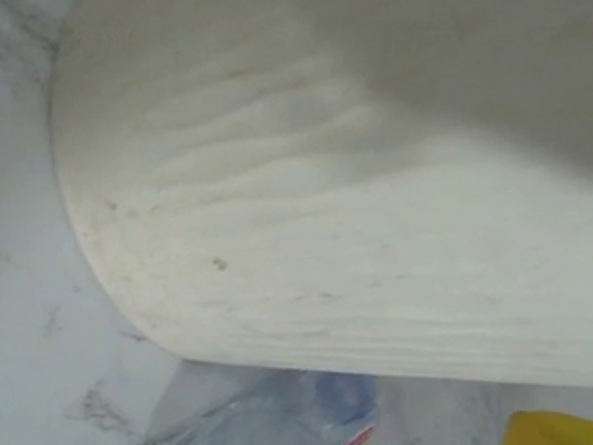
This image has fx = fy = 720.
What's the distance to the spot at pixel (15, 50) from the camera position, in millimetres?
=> Roughly 283 mm.
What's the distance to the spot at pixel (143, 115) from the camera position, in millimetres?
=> Roughly 260 mm.
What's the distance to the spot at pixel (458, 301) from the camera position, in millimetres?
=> Roughly 227 mm.
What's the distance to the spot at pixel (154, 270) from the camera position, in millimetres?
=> Roughly 282 mm.
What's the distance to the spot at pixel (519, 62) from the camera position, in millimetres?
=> Roughly 186 mm.
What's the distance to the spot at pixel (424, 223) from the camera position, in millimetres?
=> Roughly 215 mm.
